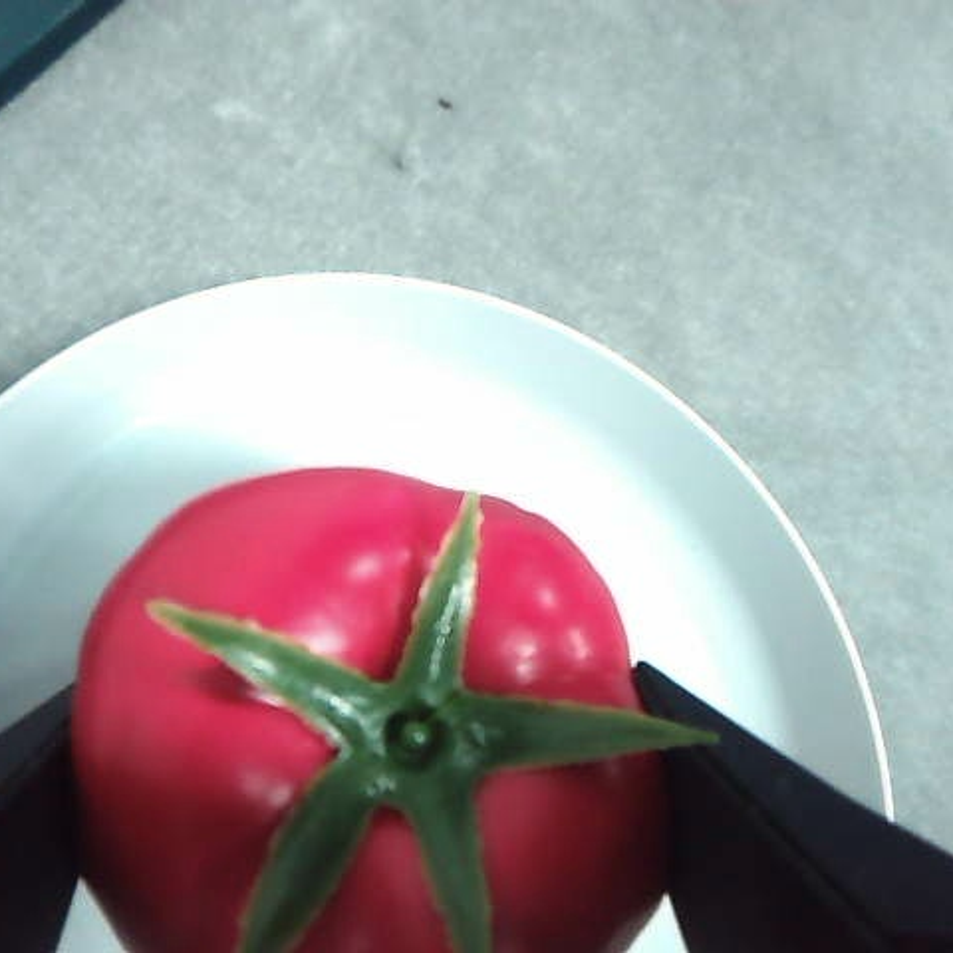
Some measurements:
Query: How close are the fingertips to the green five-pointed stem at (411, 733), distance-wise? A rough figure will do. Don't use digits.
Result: Two centimetres
